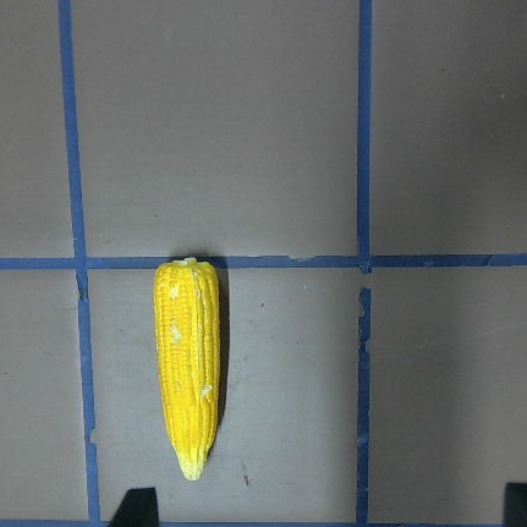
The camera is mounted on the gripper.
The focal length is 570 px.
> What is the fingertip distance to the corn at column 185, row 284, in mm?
about 293 millimeters
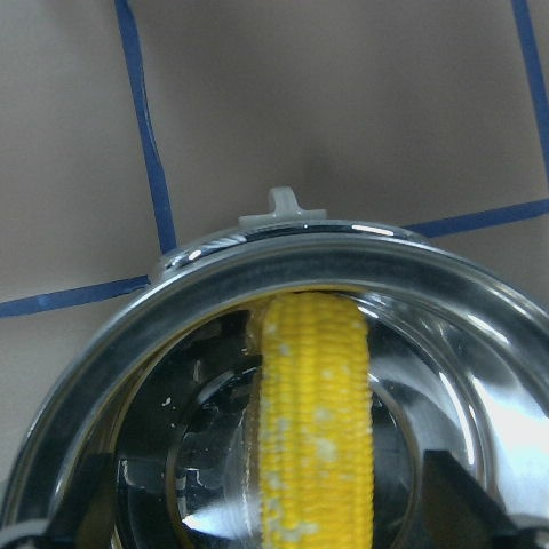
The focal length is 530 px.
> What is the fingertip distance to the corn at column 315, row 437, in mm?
about 81 millimeters
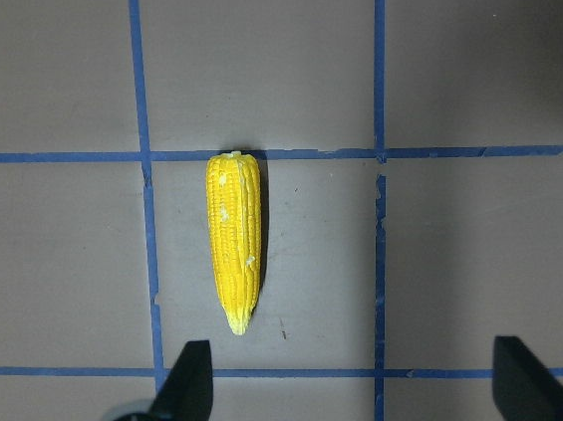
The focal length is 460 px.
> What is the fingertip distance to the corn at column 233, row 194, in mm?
about 284 millimeters
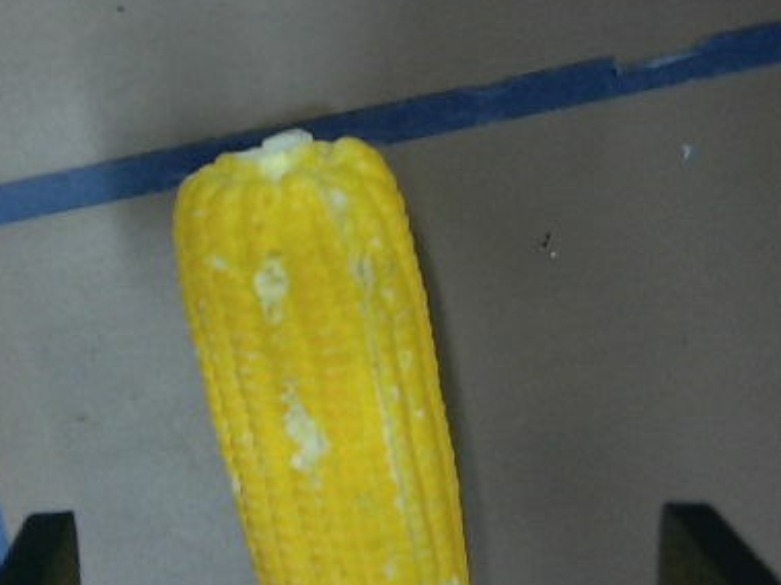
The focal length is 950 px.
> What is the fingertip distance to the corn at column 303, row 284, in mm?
about 46 millimeters
